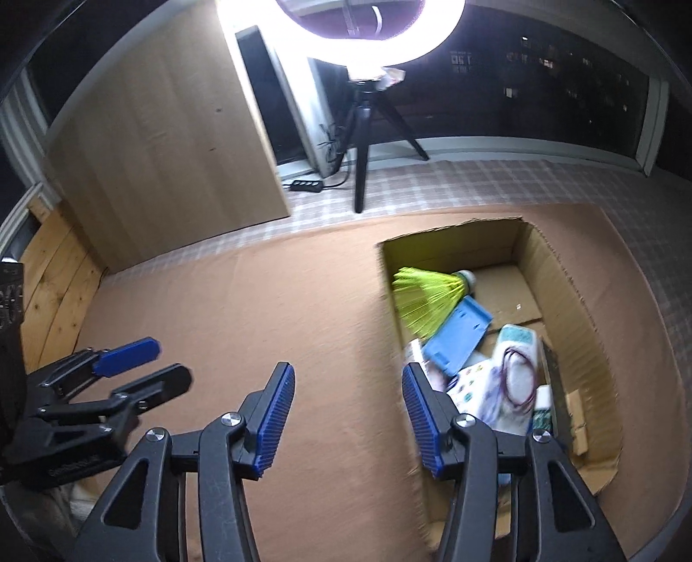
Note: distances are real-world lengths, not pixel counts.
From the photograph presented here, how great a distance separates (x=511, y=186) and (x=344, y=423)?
0.434m

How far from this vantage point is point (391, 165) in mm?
446

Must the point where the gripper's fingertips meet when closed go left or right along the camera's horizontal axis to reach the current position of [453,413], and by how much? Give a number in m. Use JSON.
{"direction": "right", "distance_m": 0.034}

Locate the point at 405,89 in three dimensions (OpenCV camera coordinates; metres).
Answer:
(0.106, -0.387, 0.372)

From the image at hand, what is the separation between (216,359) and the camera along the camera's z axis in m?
0.291

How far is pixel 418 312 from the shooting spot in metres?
0.234

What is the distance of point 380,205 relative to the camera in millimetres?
386

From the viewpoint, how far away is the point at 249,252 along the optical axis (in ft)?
1.259

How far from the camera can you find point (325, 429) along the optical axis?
224 mm

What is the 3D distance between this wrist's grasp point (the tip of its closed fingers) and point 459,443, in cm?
7.1

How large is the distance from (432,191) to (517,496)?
41.2 centimetres

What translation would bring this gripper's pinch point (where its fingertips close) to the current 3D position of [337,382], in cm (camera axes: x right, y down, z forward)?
(-1.0, 4.2, 11.8)

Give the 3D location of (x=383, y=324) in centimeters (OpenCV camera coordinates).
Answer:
(3.6, 2.5, 27.0)

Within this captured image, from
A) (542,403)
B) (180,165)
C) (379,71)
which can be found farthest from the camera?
(180,165)

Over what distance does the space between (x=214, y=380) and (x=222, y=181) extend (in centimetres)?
30.3

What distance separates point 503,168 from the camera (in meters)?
0.392

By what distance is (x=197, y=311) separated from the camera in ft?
1.125

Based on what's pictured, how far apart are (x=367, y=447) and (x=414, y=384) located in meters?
0.146

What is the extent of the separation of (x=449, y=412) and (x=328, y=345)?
19.9cm

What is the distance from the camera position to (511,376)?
0.582 ft

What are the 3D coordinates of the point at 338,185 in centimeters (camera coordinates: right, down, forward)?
(-1.6, -19.9, 43.8)

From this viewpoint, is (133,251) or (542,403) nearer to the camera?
(542,403)

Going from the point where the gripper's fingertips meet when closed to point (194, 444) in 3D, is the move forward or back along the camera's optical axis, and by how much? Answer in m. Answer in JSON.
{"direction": "back", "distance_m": 0.066}

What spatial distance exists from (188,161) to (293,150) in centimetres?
21.4

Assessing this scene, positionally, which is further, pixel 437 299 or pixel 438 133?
pixel 438 133

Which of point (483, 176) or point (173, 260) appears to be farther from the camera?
point (173, 260)

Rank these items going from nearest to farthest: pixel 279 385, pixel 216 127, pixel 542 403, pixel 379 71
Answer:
pixel 279 385, pixel 542 403, pixel 379 71, pixel 216 127
